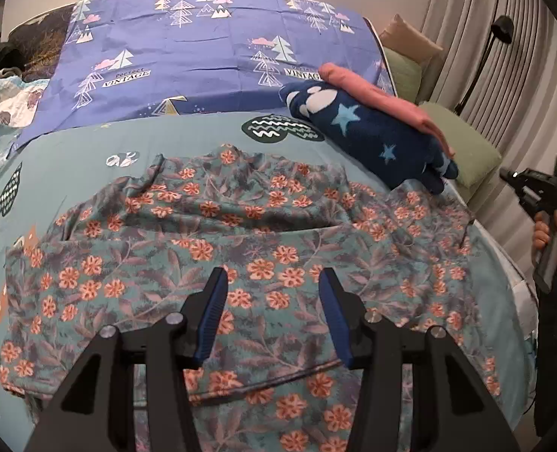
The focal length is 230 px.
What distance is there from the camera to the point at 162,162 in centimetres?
23.1

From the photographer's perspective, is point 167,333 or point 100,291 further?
point 100,291

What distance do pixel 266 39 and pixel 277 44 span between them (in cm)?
4.9

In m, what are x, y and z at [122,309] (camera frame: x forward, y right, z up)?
(0.128, -0.108, -0.060)

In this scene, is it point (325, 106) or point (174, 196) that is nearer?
point (174, 196)

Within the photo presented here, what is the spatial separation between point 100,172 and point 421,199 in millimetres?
403

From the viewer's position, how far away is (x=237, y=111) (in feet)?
1.72

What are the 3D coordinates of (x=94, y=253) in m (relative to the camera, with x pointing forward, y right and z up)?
(0.146, -0.151, -0.024)

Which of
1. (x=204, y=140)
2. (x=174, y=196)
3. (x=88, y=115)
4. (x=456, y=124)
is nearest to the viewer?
(x=174, y=196)

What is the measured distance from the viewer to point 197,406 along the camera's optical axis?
100 millimetres

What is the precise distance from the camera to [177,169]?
0.23 m

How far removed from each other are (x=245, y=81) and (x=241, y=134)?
377 mm

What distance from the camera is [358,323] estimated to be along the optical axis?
7.6 centimetres

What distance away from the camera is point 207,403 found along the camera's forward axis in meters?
0.10

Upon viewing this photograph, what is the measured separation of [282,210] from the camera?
21.4 cm

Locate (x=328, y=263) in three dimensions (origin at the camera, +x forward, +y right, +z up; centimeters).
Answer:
(19.1, 4.2, -3.2)

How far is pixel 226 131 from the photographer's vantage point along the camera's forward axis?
0.32m

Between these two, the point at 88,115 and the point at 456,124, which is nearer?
the point at 88,115

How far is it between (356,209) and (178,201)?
0.569 feet

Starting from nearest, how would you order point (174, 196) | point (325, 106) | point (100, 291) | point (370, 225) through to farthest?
1. point (100, 291)
2. point (174, 196)
3. point (370, 225)
4. point (325, 106)

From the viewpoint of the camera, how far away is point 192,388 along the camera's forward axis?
10.7cm

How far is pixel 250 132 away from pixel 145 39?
2.409 ft

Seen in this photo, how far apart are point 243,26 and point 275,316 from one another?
95.3 centimetres
